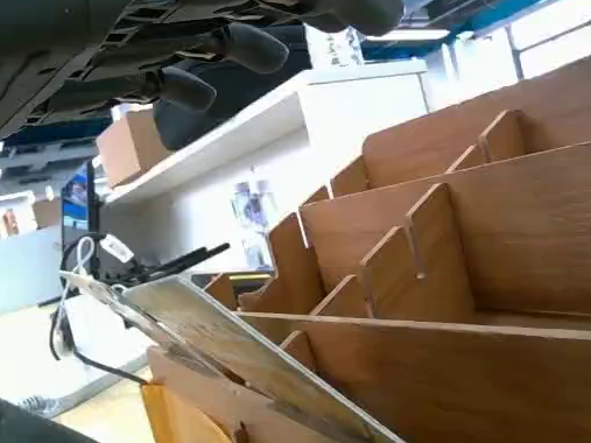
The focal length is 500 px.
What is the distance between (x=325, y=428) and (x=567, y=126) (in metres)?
0.15

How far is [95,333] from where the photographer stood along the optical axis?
0.42 meters

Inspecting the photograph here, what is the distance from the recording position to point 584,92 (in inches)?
7.21

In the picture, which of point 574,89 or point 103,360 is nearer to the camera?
point 574,89

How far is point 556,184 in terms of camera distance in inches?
5.92

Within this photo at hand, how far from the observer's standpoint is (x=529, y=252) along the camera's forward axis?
0.16 meters

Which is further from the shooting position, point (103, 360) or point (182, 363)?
point (103, 360)

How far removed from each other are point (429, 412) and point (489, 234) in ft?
0.26

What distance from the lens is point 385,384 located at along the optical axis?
4.76 inches

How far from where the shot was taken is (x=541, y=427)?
3.59 inches

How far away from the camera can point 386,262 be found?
16.5 centimetres

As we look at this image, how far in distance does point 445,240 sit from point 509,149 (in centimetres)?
5.2

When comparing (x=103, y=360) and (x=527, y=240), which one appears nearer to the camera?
(x=527, y=240)

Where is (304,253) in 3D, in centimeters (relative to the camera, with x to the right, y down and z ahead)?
(0.5, 1.7, 26.6)

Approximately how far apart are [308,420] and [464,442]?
0.111 ft

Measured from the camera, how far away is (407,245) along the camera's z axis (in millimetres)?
171

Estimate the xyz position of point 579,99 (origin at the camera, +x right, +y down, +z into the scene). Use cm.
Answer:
(10.3, -4.4, 18.5)

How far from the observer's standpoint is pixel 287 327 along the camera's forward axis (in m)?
0.15

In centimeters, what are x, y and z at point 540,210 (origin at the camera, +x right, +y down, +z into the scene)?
(7.5, -0.3, 15.7)

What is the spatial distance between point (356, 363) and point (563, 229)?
7.8cm

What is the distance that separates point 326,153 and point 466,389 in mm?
472
